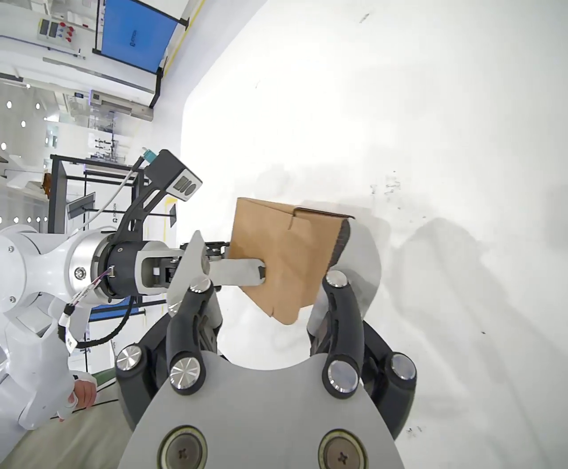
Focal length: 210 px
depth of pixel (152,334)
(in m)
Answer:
0.078
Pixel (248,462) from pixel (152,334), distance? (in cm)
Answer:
5.3
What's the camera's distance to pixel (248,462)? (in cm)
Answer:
4.3
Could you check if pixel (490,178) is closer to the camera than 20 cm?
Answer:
Yes.
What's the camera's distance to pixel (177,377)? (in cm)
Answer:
5.4
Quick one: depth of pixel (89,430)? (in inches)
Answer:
20.7
